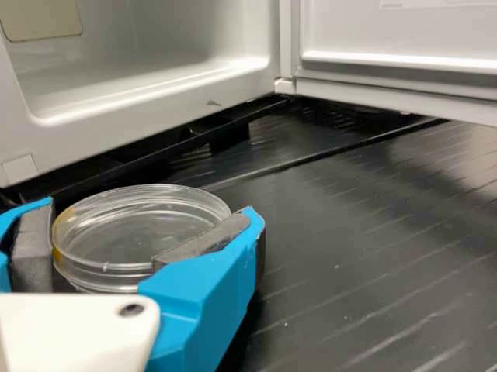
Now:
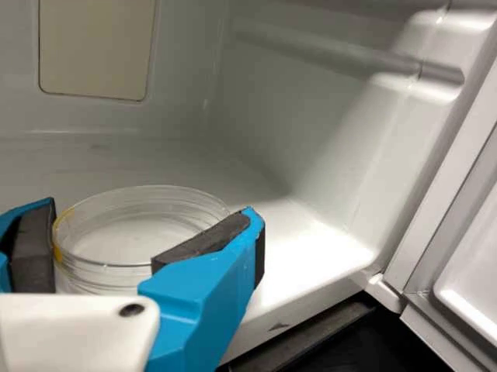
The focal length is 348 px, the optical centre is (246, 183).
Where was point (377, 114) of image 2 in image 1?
out of view
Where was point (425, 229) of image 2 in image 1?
[287, 24]
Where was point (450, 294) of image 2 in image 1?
[310, 52]
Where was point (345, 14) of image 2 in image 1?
out of view
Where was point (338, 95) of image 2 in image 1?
out of view
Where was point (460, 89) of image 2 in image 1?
out of view
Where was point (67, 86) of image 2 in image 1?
[23, 33]
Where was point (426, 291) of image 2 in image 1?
[300, 63]
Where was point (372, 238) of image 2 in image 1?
[264, 50]
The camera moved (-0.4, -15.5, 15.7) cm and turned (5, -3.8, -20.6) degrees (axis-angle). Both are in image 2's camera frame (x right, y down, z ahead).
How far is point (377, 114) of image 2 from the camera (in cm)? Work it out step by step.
Match in image 1: out of view, so can't triangulate
Depth ~ 28.9 cm
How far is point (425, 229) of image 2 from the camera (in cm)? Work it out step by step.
Match in image 1: (287, 24)
Lens distortion: small
Without the rotation = (287, 24) rotated by (-5, 3.8, 20.6) degrees = (356, 85)
Shift in y = 85 - 229 = -144 px
Pixels from centre = 85 - 183 = -98 px
Depth = (focal length * move down - pixels from centre * move ahead) / shift = (348 * (-15.5) - (-98) * 15.7) / (-144) = (-5394 - (-1538.6)) / (-144) = -3855.4 / (-144) = 26.8 cm
